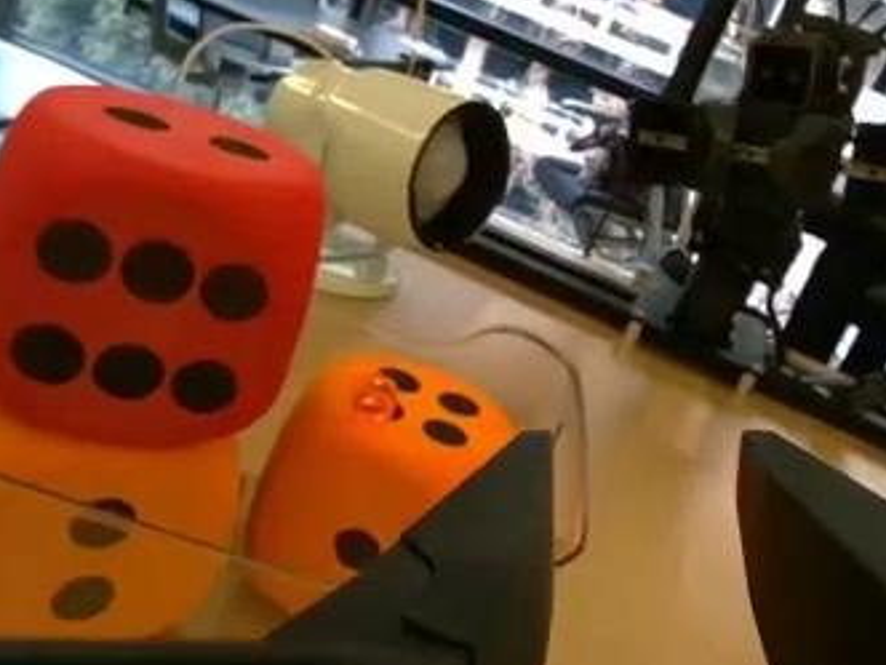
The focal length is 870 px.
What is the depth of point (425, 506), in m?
0.309
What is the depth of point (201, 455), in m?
0.250
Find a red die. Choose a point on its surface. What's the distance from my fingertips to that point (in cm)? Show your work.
Where the fingertips would meet: at (637, 470), depth ≈ 11.0 cm
Red die: at (142, 260), depth ≈ 21.8 cm
Ahead = object depth − fingertip depth = 21.8 − 11.0 = 10.8 cm
Right of the fingertips ≈ -11.5 cm
Down from the fingertips ≈ -3.4 cm
Distance = √(ahead² + right² + down²) = √(10.8² + (-11.5)² + (-3.4)²) = 16.1 cm
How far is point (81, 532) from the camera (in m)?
0.242
